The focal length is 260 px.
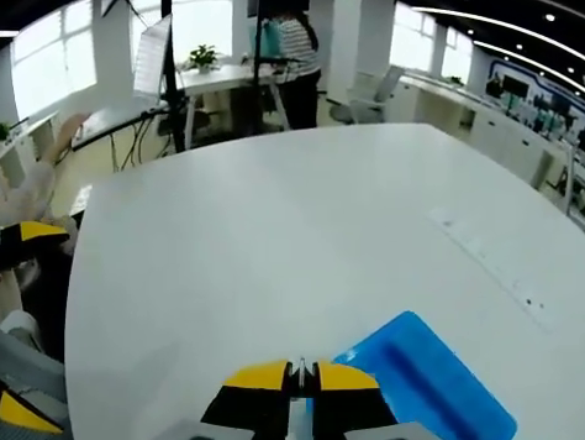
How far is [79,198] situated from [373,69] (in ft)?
14.251

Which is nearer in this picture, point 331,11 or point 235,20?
point 235,20

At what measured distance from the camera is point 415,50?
4.145m

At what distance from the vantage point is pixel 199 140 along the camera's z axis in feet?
6.713

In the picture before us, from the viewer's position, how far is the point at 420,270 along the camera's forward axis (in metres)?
0.318

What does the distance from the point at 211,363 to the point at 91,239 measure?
0.307 metres

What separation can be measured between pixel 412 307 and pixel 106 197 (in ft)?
1.884

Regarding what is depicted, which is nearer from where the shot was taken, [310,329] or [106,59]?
[310,329]

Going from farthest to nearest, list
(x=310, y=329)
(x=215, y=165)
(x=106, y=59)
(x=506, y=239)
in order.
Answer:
(x=106, y=59)
(x=215, y=165)
(x=506, y=239)
(x=310, y=329)

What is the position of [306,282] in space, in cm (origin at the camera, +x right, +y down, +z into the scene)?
(1.7, 7.3, 30.1)

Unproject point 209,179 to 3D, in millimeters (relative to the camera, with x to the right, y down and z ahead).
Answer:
(-161, -78, 483)

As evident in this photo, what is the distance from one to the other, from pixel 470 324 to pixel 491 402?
0.430 feet

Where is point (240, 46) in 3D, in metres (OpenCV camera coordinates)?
(-0.851, -2.787, 3.457)

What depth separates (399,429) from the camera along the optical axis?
0.047 metres

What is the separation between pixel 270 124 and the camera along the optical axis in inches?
90.05

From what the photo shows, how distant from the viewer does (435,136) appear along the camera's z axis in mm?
804

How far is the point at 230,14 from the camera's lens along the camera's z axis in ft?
10.026

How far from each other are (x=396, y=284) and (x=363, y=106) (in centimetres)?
195.1

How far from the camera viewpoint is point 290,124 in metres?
2.250

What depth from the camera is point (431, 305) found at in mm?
272

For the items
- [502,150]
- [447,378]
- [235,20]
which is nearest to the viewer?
[447,378]

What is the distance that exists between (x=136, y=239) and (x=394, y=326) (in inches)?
14.30

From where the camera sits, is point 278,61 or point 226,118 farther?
point 226,118
